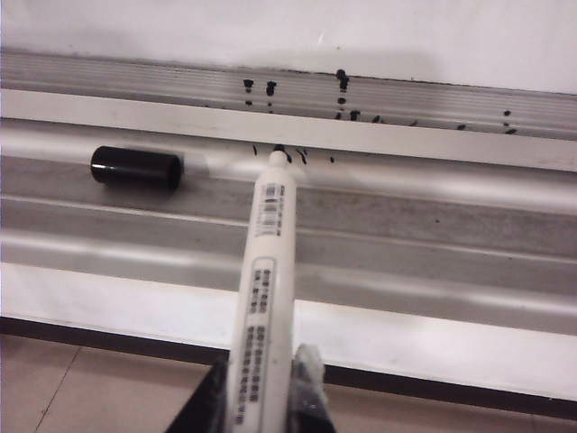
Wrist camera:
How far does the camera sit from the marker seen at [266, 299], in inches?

4.3 inches

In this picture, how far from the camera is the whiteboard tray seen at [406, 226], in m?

0.161 meters

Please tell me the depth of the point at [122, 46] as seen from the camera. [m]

0.168 meters

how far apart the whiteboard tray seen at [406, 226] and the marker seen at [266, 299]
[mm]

75 millimeters

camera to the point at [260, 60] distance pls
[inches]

6.5 inches

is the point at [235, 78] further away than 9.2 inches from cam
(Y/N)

N

